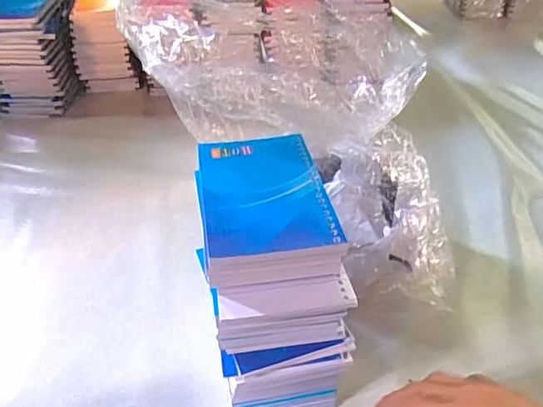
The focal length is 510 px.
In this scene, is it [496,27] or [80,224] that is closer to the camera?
[80,224]

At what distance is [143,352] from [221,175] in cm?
19.6

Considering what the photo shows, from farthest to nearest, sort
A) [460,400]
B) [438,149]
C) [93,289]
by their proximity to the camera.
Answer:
[438,149] > [93,289] > [460,400]

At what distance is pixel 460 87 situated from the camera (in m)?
0.817

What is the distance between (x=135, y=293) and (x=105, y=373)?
0.091 meters

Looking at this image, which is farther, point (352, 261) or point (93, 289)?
point (93, 289)

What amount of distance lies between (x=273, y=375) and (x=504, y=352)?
23.2cm

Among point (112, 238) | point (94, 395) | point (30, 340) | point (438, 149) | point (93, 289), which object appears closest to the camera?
point (94, 395)

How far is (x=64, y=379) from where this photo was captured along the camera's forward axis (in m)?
0.431

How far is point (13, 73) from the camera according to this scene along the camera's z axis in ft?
2.486

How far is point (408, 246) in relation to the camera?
17.72 inches

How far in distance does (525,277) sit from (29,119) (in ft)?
2.330

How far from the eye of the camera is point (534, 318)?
0.480 metres

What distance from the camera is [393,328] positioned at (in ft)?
1.525

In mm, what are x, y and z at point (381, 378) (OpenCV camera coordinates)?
(91, 144, 423)

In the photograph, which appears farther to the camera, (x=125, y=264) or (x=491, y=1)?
(x=491, y=1)

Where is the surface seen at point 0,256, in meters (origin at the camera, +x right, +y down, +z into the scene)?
(-0.296, 0.058, 0.560)

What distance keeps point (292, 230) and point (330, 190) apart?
0.173m

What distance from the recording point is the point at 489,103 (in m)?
0.788

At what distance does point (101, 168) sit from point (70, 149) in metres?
0.084

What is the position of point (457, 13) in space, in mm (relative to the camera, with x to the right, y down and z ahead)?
(392, -400, 1079)

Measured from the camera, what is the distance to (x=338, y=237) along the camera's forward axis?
0.992 ft

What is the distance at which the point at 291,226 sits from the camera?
12.33 inches
